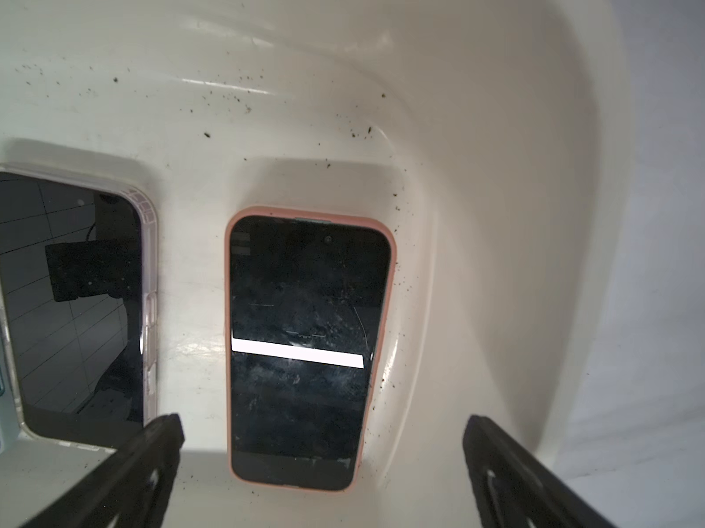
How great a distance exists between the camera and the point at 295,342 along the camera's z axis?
0.144 m

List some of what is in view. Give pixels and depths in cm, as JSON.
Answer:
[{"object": "box floor", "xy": [194, 151], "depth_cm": 12.8}, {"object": "pink phone", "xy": [305, 351], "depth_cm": 14.6}]

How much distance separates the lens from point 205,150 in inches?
5.06

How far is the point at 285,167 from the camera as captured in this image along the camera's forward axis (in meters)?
0.135

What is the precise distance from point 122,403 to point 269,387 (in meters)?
0.089

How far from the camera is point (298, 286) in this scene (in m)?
0.135

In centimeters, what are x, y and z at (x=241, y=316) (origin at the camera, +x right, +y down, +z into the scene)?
(-5.4, 2.3, 13.8)

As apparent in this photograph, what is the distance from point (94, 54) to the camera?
0.113 m

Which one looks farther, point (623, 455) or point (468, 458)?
point (623, 455)

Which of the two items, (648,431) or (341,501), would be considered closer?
(341,501)

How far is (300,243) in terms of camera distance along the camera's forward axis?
0.129 meters

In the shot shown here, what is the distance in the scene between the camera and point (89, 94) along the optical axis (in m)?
0.117

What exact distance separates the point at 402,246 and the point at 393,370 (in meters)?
0.070

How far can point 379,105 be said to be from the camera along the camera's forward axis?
5.23 inches

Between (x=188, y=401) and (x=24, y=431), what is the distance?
9.5 cm

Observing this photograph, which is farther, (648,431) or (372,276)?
(648,431)

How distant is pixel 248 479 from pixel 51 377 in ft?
0.397

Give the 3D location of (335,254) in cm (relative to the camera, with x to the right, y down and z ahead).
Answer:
(-0.9, -0.4, 13.2)
